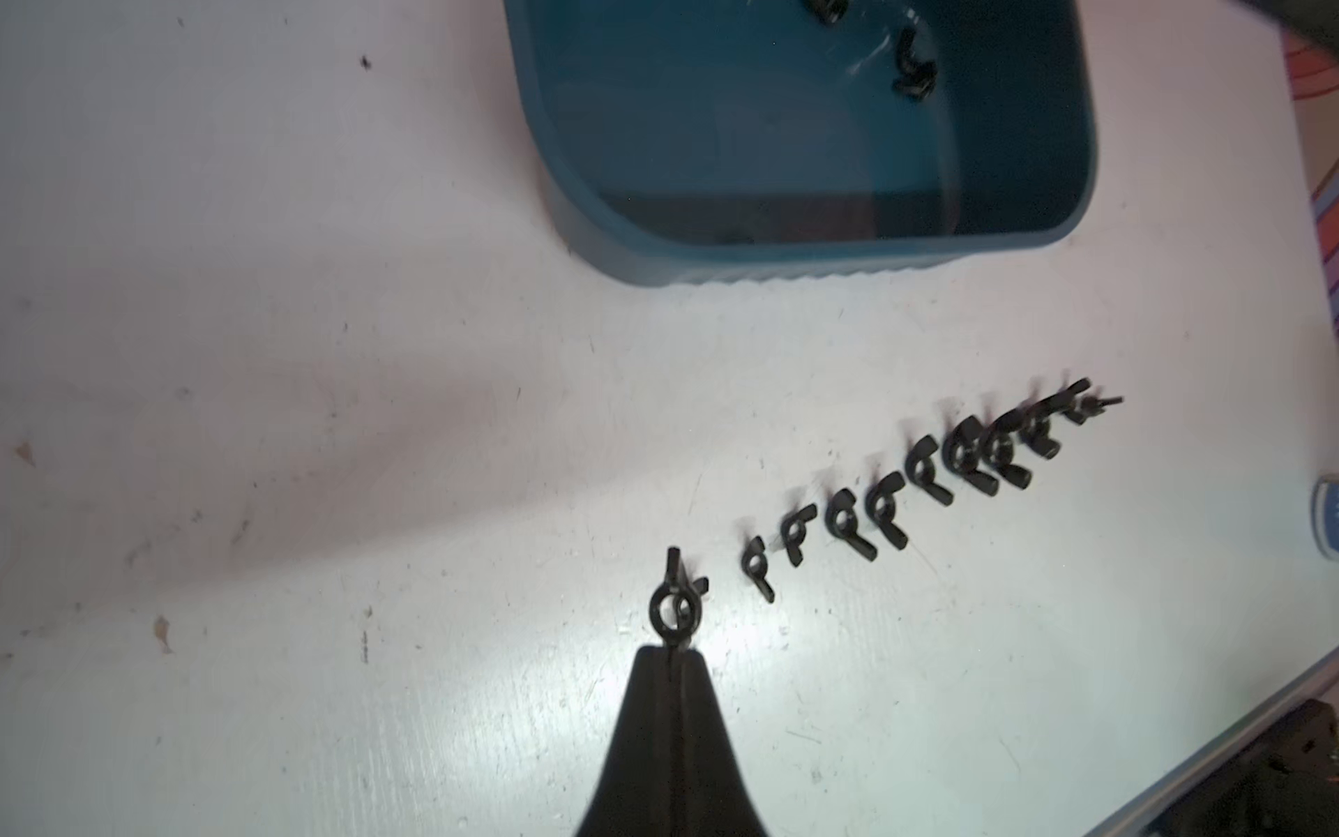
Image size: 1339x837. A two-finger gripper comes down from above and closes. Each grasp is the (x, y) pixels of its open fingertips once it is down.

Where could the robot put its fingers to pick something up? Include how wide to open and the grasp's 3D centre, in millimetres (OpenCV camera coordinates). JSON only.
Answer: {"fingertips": [[834, 566], [856, 481]], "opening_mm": 39, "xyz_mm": [83, 50, 222]}

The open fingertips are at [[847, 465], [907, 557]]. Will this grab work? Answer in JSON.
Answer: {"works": true}

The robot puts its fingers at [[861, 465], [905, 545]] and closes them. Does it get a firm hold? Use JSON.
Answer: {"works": true}

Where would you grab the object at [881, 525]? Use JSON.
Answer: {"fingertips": [[874, 460], [892, 553]]}

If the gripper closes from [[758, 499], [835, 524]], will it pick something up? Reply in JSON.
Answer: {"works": false, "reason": "blocked"}

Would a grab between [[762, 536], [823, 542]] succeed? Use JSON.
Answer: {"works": true}

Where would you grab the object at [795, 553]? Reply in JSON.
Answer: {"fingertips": [[763, 527], [823, 537]]}

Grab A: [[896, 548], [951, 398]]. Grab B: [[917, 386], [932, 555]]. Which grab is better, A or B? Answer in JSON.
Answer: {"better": "B", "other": "blocked"}

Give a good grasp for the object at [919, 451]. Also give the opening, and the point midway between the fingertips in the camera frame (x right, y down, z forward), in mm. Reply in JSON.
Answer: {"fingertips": [[913, 520], [930, 423]], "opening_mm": 48, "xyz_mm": [128, 28, 239]}

